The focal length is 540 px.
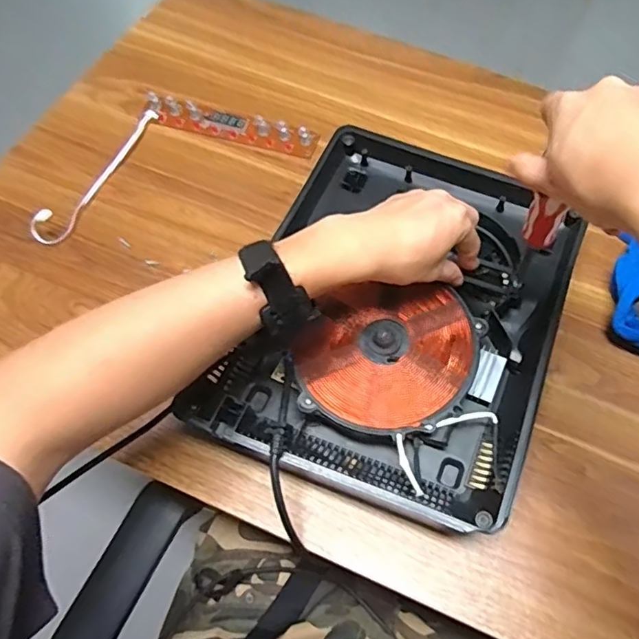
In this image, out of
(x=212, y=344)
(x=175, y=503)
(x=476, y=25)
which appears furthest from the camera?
(x=476, y=25)

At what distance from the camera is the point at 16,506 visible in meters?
0.311

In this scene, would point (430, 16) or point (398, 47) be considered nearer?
point (398, 47)

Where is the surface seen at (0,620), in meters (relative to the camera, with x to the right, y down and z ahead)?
(-0.164, 0.160, 0.312)

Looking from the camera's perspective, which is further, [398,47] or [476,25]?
[476,25]

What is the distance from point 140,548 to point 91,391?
0.277m

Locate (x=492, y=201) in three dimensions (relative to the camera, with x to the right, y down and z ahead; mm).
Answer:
(181, -120, 544)

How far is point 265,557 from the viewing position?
0.597 metres

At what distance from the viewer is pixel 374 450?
17.85 inches

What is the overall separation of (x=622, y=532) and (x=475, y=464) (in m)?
0.133

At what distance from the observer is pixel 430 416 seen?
0.430 metres

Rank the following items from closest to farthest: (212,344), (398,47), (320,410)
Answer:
(212,344)
(320,410)
(398,47)

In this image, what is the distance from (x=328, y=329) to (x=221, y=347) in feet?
0.398

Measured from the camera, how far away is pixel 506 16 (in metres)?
1.990

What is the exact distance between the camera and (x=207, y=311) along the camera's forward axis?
359 millimetres

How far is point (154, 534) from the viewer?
55.2 centimetres

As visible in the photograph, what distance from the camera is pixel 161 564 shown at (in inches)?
21.56

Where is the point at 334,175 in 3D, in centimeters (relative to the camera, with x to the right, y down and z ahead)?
(2.0, -14.8, 57.6)

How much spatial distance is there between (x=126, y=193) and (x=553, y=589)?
567 mm

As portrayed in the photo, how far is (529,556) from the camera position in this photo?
0.417 meters

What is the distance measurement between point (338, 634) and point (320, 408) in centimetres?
26.3

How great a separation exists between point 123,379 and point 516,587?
330 mm

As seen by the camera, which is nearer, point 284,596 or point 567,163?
point 567,163
